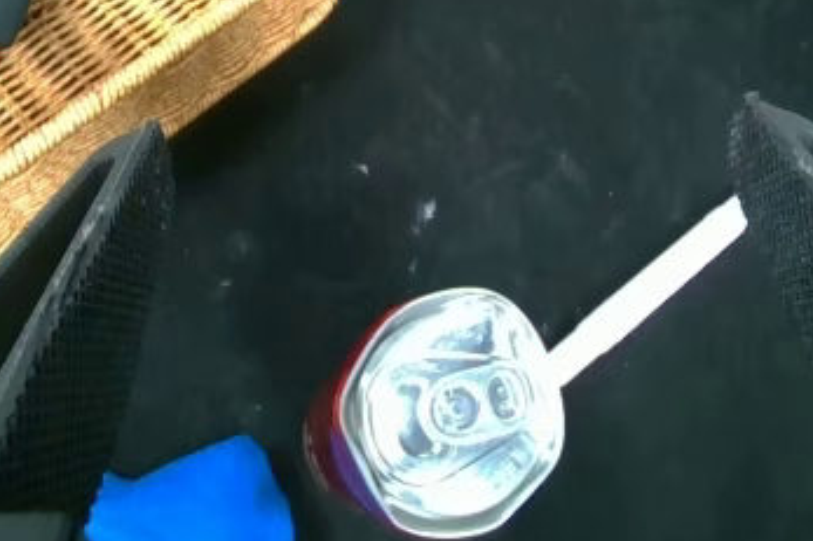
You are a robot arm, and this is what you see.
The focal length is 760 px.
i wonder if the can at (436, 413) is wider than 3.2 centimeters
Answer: Yes.
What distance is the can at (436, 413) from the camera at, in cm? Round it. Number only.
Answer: 17
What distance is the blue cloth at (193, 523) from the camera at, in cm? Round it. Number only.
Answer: 25
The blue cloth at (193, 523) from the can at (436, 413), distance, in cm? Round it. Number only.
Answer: 12
